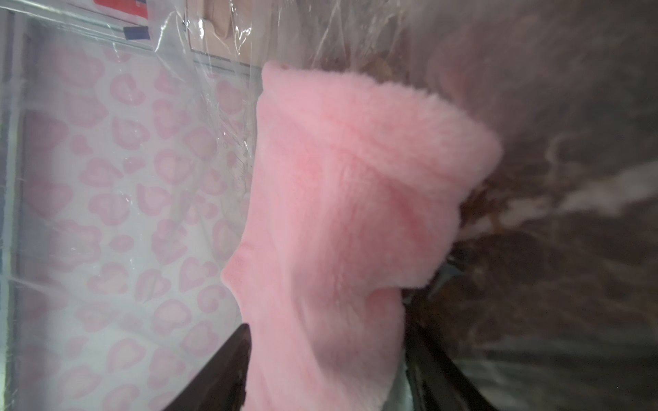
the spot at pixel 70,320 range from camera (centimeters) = 42.3
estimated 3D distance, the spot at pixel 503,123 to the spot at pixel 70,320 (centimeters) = 67.0
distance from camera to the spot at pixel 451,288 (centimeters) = 8.4
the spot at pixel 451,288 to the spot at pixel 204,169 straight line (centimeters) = 54.9
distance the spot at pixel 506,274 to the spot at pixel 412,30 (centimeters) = 10.2
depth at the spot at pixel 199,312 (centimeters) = 51.1
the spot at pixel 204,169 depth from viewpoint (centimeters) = 51.8
